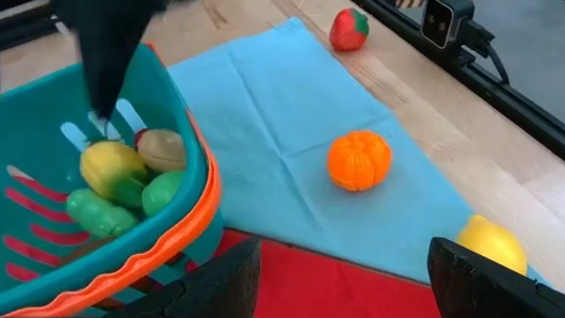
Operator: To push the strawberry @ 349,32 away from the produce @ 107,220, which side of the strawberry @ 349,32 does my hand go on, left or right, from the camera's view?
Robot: left
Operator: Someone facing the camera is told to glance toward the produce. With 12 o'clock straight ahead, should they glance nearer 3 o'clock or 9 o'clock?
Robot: 3 o'clock
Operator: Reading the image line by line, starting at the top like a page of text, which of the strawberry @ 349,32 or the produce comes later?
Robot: the produce
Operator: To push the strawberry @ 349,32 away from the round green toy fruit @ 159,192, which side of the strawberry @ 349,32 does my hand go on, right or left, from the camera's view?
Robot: left
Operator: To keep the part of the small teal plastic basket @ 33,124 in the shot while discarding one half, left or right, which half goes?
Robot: right
